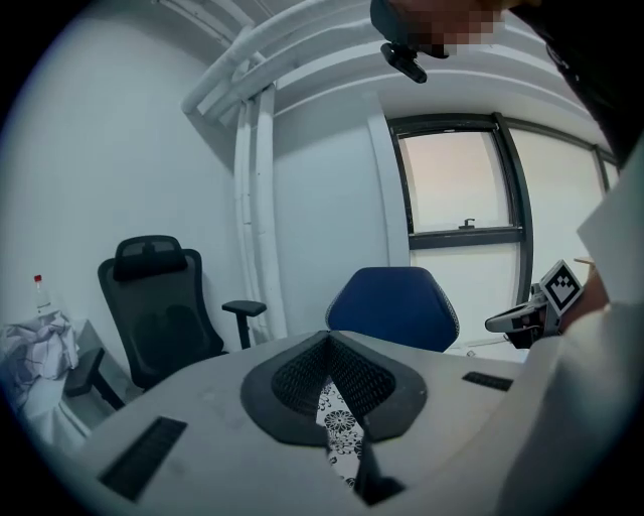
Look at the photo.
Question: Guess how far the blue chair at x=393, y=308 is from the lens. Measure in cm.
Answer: I'd say 46.7 centimeters.

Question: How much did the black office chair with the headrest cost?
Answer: I can't tell its price from the photo.

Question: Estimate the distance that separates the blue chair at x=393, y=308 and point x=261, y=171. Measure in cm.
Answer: I'd say 80.2 centimeters.

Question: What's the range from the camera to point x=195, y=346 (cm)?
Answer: It's 50.2 centimeters away.

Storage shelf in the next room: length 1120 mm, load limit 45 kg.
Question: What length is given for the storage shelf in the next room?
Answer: 1120 mm

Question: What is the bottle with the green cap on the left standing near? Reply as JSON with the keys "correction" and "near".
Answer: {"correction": "the bottle's cap is red, not green", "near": "a pile of crumpled light-coloured cloth"}

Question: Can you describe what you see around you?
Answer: I see a room with white walls, pale pipes and dark-framed windows, with a black office chair and a blue-backed chair by a pale table. On the table is a dark, folded-looking object with textured inner faces and a black-and-white floral pattern showing in its gap. Someone's arm reaches in at the top right, and a device with a square black-and-white marker is at the right.

